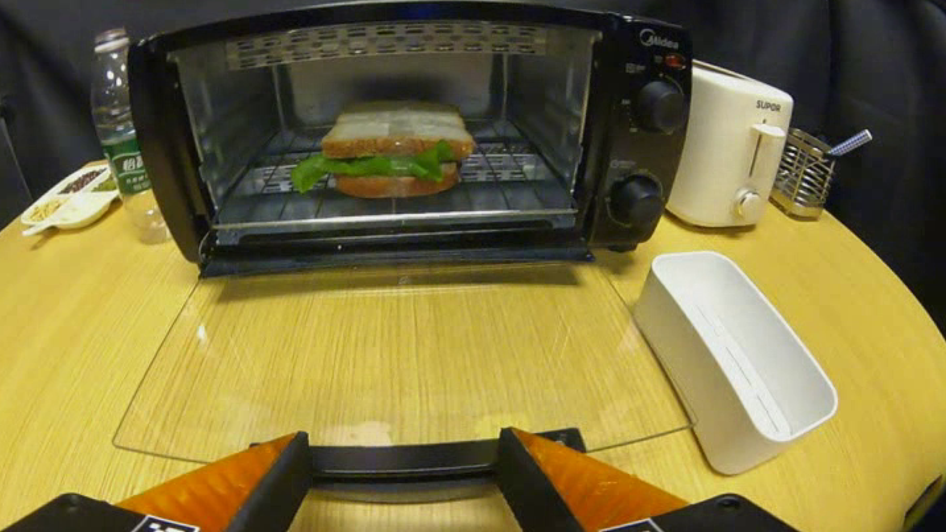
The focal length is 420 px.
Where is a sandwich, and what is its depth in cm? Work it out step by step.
Position in the image: (397, 144)
Edge pixels: (322, 149), (473, 149)
Apparent span = 473 − 322 = 151 px
Real span ≈ 9.7 cm
Distance from the camera = focal length × real span ÷ apparent span = 420 × 9.7 ÷ 151 = 27.0 cm
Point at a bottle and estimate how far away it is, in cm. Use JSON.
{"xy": [110, 89], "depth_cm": 23.8}
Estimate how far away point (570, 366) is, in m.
0.21
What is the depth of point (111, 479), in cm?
14.3
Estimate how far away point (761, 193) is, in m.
0.27
